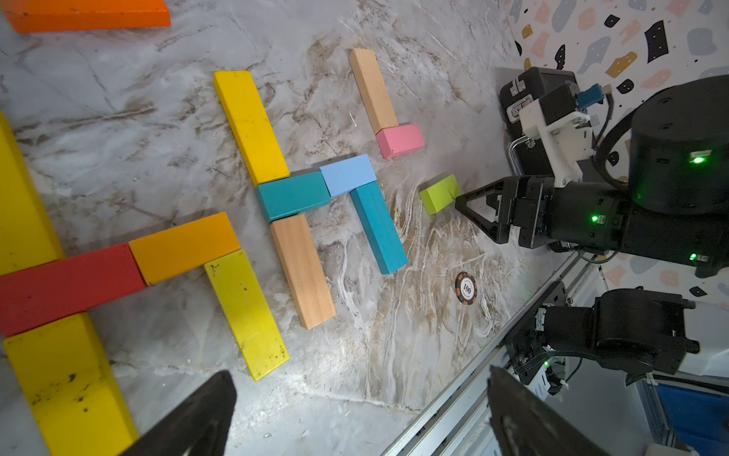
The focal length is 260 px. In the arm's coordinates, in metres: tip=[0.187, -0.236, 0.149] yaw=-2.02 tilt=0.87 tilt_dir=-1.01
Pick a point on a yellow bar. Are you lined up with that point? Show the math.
Yellow bar: at (231, 274)
Going straight down, the gripper lands at: (275, 341)
Gap right in the image: about -0.035 m
Gap up in the image: about 0.047 m
Image right, in the arm's axes = (cos(yaw), sin(yaw)) = (cos(-2.02), sin(-2.02)) = (-0.434, -0.901)
Image up, in the arm's axes = (-sin(yaw), cos(yaw)) = (0.901, -0.434)
Move = gap right * image right + gap up * image up = -0.035 * (-0.434, -0.901) + 0.047 * (0.901, -0.434) = (0.058, 0.011) m
New position = tip + move = (0.187, -0.236) + (0.058, 0.011) = (0.245, -0.225) m
Distance to move = sqrt(0.058^2 + 0.011^2) = 0.059 m
Lined up (within 0.02 m)? 0.059 >= 0.02, so no
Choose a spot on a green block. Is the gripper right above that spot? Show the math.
Green block: at (439, 195)
Going straight down, the gripper lands at: (275, 341)
Gap right in the image: about 0.190 m
Gap up in the image: about 0.148 m
Image right, in the arm's axes = (cos(yaw), sin(yaw)) = (cos(-2.02), sin(-2.02)) = (-0.434, -0.901)
Image up, in the arm's axes = (-sin(yaw), cos(yaw)) = (0.901, -0.434)
Move = gap right * image right + gap up * image up = 0.190 * (-0.434, -0.901) + 0.148 * (0.901, -0.434) = (0.051, -0.235) m
New position = tip + move = (0.187, -0.236) + (0.051, -0.235) = (0.238, -0.471) m
Distance to move = sqrt(0.051^2 + (-0.235)^2) = 0.240 m
Lined up (within 0.02 m)? 0.240 >= 0.02, so no
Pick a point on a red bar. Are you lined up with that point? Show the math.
Red bar: at (57, 296)
Going straight down, the gripper lands at: (275, 341)
Gap right in the image: about -0.122 m
Gap up in the image: about 0.031 m
Image right, in the arm's axes = (cos(yaw), sin(yaw)) = (cos(-2.02), sin(-2.02)) = (-0.434, -0.901)
Image up, in the arm's axes = (-sin(yaw), cos(yaw)) = (0.901, -0.434)
Move = gap right * image right + gap up * image up = -0.122 * (-0.434, -0.901) + 0.031 * (0.901, -0.434) = (0.081, 0.096) m
New position = tip + move = (0.187, -0.236) + (0.081, 0.096) = (0.268, -0.140) m
Distance to move = sqrt(0.081^2 + 0.096^2) = 0.126 m
Lined up (within 0.02 m)? 0.126 >= 0.02, so no
